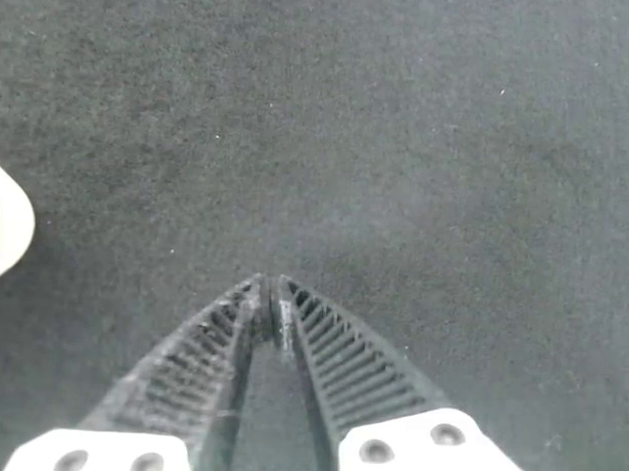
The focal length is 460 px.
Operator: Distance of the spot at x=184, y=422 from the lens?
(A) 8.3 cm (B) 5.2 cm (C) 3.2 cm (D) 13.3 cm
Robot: A
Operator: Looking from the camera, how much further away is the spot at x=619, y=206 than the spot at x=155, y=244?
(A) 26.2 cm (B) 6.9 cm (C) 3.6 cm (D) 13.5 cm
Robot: C
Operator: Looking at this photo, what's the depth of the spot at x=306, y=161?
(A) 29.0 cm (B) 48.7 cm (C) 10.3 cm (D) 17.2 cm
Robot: D
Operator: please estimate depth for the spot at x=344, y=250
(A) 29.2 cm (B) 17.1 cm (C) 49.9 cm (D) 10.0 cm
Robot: B
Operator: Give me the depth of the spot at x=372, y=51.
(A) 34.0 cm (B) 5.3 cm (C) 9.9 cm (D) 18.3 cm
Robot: D
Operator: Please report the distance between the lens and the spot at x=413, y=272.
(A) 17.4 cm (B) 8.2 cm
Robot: A
